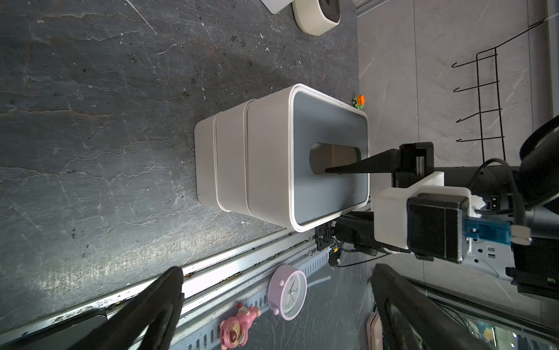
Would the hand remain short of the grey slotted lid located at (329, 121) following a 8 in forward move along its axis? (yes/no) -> No
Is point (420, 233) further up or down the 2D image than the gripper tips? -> Up
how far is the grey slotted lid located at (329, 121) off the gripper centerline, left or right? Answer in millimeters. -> 54 to the right
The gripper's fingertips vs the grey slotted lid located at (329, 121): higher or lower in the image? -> Lower
